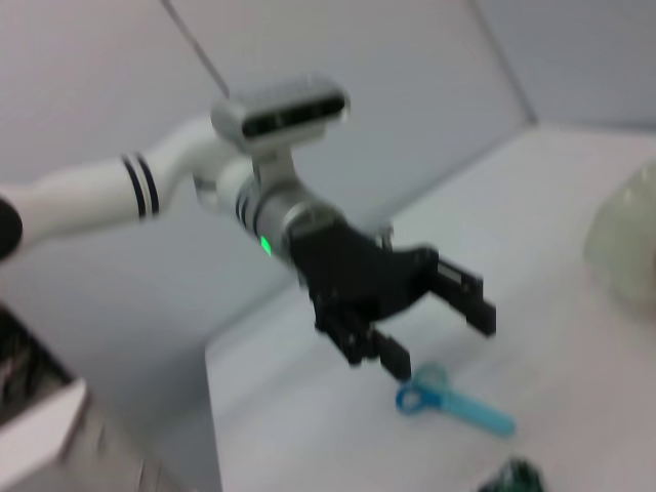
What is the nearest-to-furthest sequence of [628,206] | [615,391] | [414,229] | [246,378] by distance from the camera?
[615,391] → [628,206] → [246,378] → [414,229]

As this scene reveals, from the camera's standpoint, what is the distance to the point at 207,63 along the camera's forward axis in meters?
0.821

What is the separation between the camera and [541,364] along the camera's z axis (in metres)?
0.482

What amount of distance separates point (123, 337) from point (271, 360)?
25.5cm

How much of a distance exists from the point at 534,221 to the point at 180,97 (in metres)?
0.474

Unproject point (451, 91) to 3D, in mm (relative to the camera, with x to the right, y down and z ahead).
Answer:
(170, -228, 909)

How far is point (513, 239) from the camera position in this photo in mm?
678

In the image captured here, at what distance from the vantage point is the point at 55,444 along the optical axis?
1.457 meters

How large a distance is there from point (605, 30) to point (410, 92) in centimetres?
28.5

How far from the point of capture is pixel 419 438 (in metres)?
0.485

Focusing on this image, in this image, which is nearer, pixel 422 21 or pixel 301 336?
pixel 301 336

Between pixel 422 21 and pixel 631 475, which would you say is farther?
pixel 422 21

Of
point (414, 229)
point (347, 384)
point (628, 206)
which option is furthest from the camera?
point (414, 229)

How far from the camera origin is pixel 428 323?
0.620 m

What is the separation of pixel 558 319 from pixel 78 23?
65.5 cm

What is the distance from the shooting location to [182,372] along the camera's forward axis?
0.907 meters

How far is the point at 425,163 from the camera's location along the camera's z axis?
0.930 meters

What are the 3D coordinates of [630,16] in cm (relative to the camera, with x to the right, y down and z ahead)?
(30.0, -23.5, 63.6)

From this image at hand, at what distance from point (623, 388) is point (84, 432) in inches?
57.79

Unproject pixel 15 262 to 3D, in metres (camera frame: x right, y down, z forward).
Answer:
(-0.411, 0.020, 0.808)

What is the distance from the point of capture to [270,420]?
624mm

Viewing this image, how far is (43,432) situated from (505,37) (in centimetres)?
142.8
